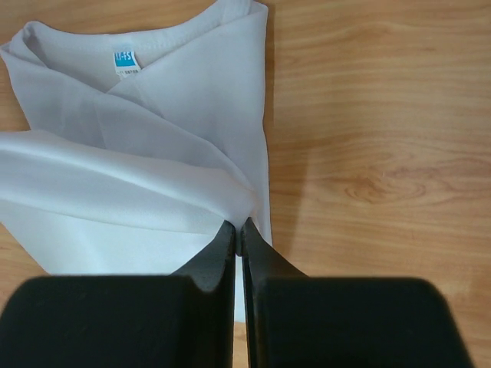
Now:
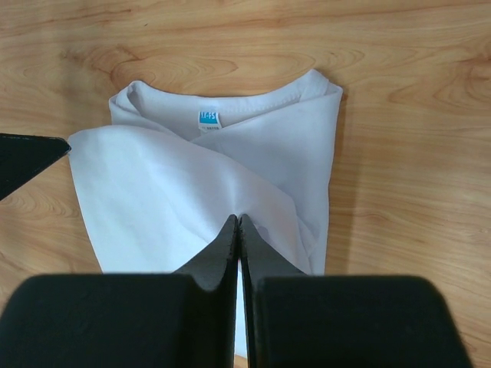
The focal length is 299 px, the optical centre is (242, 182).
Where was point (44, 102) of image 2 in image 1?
out of view
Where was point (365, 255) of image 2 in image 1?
[364, 90]
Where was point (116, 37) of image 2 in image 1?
out of view
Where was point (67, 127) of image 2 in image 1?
out of view
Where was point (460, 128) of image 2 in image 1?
out of view
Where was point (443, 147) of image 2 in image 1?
out of view
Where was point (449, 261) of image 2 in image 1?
[469, 65]
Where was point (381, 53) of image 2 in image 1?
out of view
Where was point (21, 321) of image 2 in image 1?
on the gripper
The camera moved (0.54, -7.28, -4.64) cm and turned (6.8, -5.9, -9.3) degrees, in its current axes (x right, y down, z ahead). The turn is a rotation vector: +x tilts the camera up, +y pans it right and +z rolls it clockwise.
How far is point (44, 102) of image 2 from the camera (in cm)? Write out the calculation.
Match in image 1: out of view, so can't triangulate
Depth ≈ 37.0 cm
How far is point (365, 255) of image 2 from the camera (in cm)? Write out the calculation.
Match in image 1: (364, 90)
Lens distortion: small
With the camera's turn undone = (364, 90) rotated by (-6.8, 5.9, 9.3) degrees = (409, 148)
Disparity in y = 148 − 255 = -107 px
Pixels from centre = 148 − 182 = -34 px
Depth = (focal length × move down − pixels from centre × move ahead) / disparity = (299 × (-7.28) − (-34) × (-4.64)) / (-107) = (-2176.72 − 157.76) / (-107) = -2334.48 / (-107) = 21.8 cm
